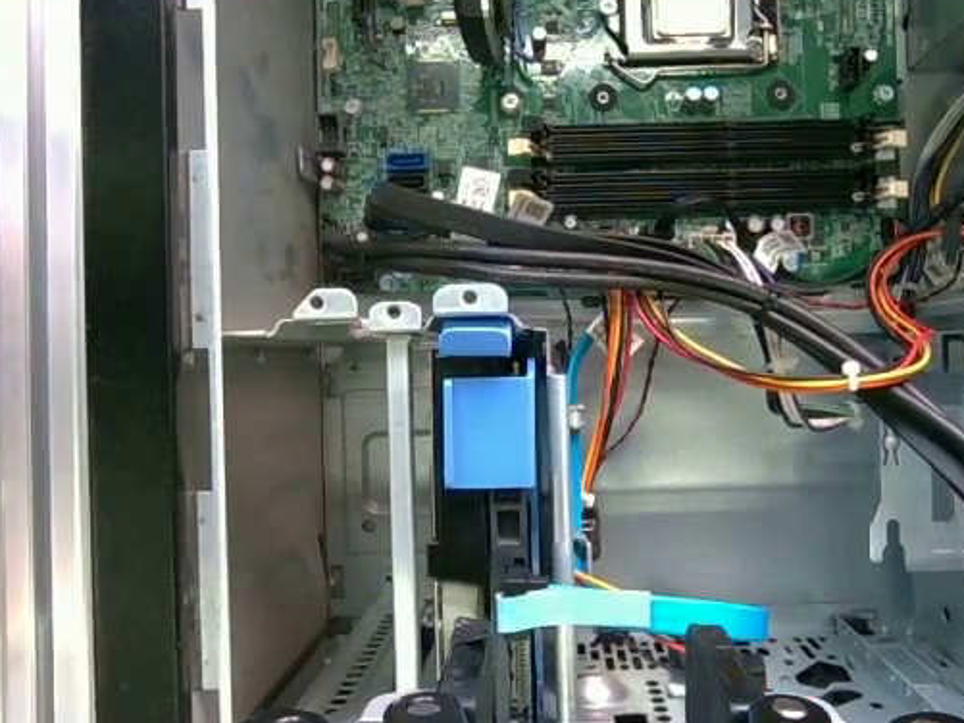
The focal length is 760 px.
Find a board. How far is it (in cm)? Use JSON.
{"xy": [403, 87], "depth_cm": 32.1}
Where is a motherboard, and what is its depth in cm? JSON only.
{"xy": [582, 54], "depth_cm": 32.2}
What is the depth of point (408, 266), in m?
0.26
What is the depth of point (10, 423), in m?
0.34
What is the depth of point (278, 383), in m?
0.27
